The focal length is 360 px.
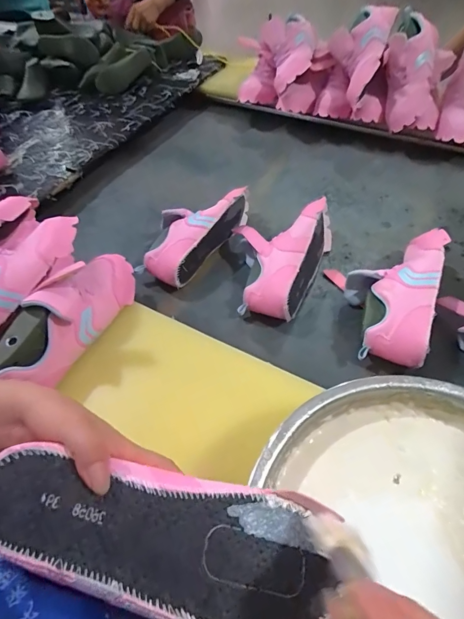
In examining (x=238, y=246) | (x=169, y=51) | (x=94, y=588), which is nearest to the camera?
(x=94, y=588)

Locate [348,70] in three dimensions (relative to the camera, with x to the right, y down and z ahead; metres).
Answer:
(0.281, -0.577, 0.874)

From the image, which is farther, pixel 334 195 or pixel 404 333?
pixel 334 195

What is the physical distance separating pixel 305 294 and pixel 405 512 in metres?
0.375

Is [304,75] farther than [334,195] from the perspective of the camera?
Yes

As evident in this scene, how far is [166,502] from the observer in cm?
24.6

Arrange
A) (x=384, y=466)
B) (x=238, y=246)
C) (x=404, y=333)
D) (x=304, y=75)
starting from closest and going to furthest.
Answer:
(x=384, y=466), (x=404, y=333), (x=238, y=246), (x=304, y=75)

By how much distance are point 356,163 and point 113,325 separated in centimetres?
70.9

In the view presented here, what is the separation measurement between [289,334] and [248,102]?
2.259 feet

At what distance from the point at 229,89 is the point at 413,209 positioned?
64.7 centimetres

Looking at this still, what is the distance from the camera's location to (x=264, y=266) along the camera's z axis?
0.611m

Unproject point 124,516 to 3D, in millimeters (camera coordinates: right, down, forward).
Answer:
(-72, 138, 236)

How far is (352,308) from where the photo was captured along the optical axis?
0.629 meters

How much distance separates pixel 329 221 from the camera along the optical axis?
2.396ft

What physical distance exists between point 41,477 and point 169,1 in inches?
53.15

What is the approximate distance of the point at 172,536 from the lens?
234 mm

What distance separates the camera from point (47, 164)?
0.815 metres

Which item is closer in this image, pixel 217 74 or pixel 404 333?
pixel 404 333

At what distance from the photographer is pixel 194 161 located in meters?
0.879

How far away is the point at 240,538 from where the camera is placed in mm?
242

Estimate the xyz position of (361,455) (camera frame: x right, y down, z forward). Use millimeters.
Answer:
(137, 154, 382)

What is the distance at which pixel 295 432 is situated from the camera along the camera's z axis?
36.8 cm

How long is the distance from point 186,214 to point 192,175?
22.4 centimetres
